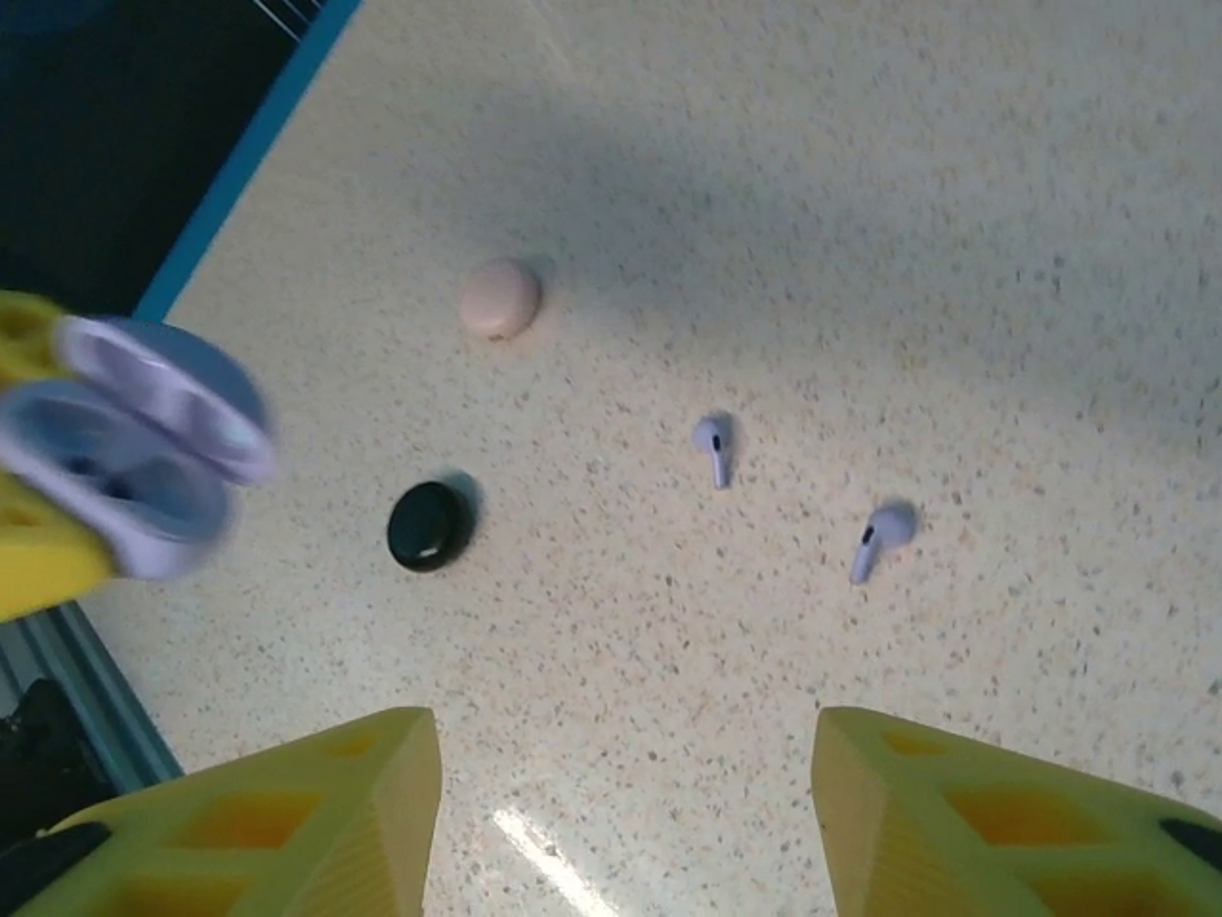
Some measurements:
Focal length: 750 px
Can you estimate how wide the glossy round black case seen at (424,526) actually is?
about 0.048 m

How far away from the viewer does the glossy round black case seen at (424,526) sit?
about 0.388 m

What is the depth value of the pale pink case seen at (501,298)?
about 0.414 m

